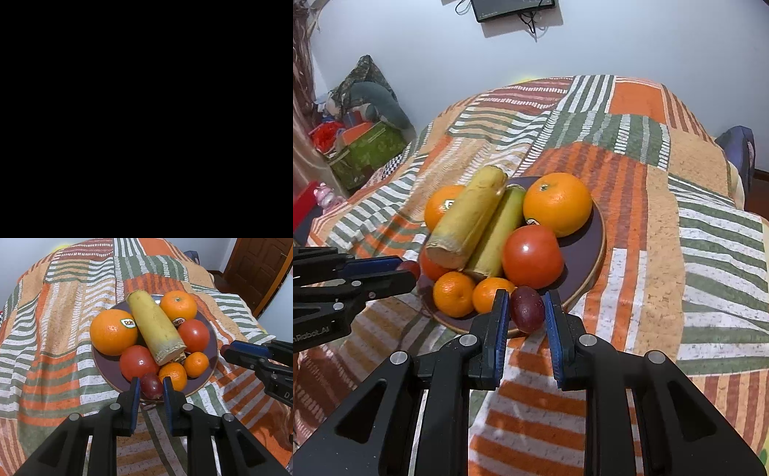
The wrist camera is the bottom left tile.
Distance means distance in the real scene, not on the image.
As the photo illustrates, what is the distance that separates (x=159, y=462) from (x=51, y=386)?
7.05 inches

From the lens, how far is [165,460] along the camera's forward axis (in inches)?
4.82

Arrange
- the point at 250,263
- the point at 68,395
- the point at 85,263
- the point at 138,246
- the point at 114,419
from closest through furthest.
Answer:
the point at 114,419 → the point at 68,395 → the point at 85,263 → the point at 138,246 → the point at 250,263

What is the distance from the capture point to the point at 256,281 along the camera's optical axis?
1.129 meters

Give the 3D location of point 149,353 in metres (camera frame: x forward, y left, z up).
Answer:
(0.152, -0.004, 0.004)

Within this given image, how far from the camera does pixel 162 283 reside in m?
0.302

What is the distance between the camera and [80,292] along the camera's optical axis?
256mm

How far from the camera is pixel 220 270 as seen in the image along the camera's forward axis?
160.1 cm

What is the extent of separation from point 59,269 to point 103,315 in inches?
10.22

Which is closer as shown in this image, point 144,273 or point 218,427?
point 218,427

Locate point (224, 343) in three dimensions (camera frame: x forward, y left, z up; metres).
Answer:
(0.201, -0.131, 0.022)

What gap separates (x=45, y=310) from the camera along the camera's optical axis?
19.9 centimetres

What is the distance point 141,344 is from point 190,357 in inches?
2.55

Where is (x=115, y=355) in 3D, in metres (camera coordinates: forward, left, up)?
(0.172, 0.041, 0.002)

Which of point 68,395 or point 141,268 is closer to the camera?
point 68,395

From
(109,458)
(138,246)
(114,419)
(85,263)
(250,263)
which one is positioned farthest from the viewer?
(250,263)

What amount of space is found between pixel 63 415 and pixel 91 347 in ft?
0.353

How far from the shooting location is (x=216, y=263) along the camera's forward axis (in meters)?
1.473

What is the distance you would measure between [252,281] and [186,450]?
2075mm

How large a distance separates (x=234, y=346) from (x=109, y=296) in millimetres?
241

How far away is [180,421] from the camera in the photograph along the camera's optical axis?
72mm

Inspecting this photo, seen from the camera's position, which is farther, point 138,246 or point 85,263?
point 138,246

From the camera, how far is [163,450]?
129 millimetres
